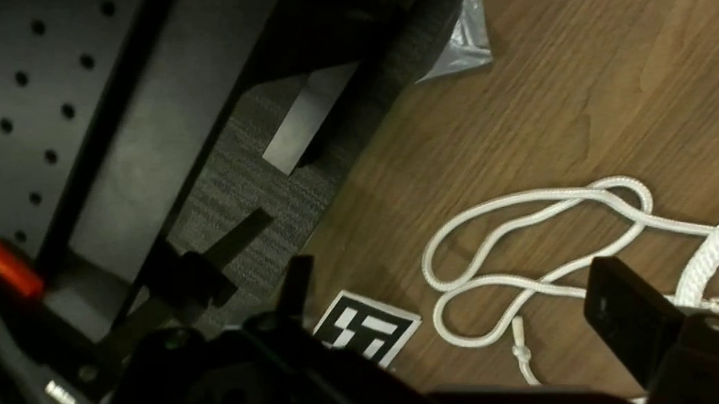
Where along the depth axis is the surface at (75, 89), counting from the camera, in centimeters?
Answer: 23.5 cm
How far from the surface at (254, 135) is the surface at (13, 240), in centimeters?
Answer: 94.7 cm
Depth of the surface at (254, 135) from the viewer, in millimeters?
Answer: 1201 mm
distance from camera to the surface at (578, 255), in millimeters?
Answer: 333 mm
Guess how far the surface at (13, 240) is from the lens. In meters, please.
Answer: 0.274 m
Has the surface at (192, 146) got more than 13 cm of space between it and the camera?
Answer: yep
